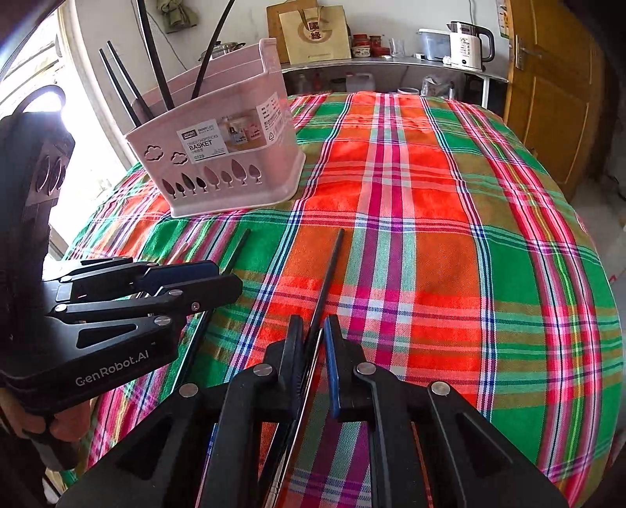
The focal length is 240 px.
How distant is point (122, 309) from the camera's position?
0.077 meters

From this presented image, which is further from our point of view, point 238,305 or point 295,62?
point 295,62

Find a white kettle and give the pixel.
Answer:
(467, 45)

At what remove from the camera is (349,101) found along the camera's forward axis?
359 mm

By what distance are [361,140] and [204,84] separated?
18.1 centimetres

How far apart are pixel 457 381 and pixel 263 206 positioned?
0.194 m

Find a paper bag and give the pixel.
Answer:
[313,31]

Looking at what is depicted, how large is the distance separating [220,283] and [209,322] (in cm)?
3.3

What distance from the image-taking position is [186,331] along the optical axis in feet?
0.470

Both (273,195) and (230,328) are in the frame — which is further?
(273,195)

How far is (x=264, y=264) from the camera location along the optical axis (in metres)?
0.165

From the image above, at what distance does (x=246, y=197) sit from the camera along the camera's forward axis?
0.674ft

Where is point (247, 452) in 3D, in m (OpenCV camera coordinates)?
(-0.016, 0.047, 0.045)

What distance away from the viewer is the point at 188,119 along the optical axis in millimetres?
142

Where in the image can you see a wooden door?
(548, 86)

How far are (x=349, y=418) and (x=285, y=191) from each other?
7.11 inches

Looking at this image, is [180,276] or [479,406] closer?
[479,406]

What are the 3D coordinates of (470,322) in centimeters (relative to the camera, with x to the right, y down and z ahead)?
(8.8, 3.4, 10.9)

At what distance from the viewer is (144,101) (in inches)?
6.27

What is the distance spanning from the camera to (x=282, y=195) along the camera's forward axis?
0.666ft
